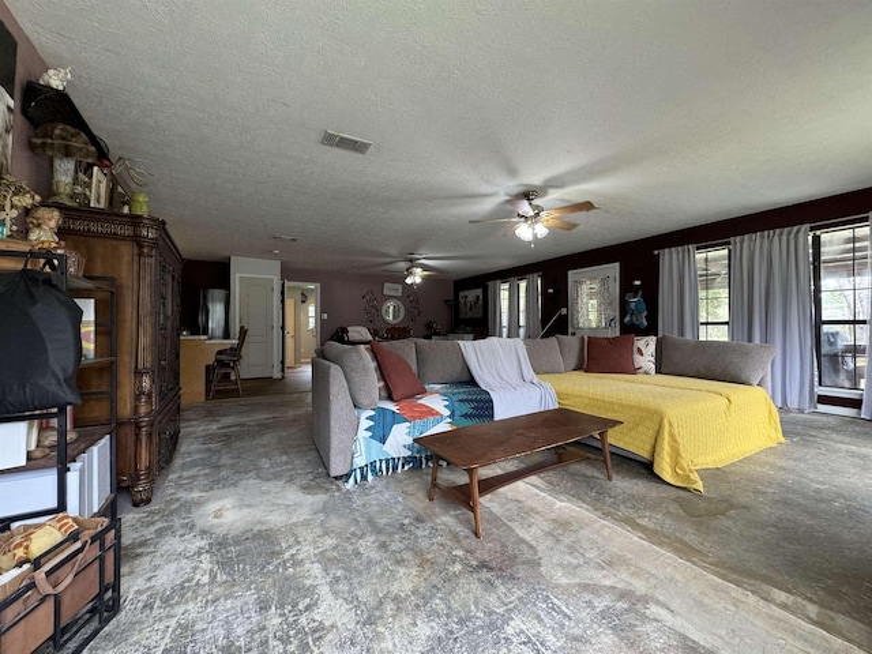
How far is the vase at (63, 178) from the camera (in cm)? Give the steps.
Edges: (65, 156), (63, 204)
Actual span ≈ 23.6 cm
Span in the image = √((65 − 63)² + (204 − 156)²) = 48 px
Focal length ≈ 350 px
Depth = focal length × actual span ÷ span in the image = 350 × 23.6 ÷ 48 = 172.1 cm
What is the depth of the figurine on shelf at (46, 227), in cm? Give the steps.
Edges: (44, 206), (44, 248)
Actual span ≈ 16.5 cm
Span in the image = 248 − 206 = 42 px
Depth = focal length × actual span ÷ span in the image = 350 × 16.5 ÷ 42 = 137.5 cm
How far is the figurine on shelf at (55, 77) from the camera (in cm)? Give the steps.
Edges: (38, 79), (72, 79)
Actual span ≈ 14.6 cm
Span in the image = 72 − 38 = 34 px
Depth = focal length × actual span ÷ span in the image = 350 × 14.6 ÷ 34 = 150.3 cm
